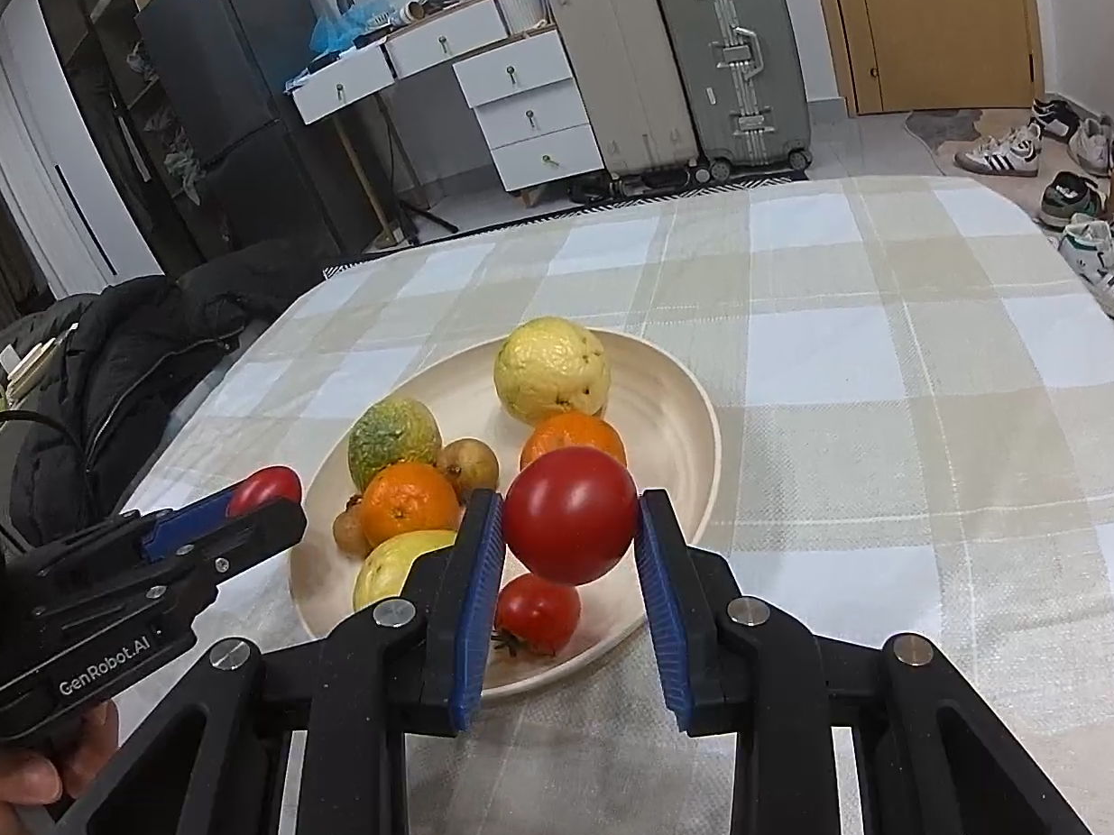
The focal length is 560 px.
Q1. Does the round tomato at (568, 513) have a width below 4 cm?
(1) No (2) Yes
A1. (2) Yes

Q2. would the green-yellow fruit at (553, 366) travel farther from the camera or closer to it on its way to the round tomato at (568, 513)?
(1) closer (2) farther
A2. (1) closer

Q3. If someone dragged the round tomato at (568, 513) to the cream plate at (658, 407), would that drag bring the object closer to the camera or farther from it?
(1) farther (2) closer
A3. (1) farther

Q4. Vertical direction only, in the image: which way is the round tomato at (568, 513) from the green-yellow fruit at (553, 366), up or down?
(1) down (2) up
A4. (1) down

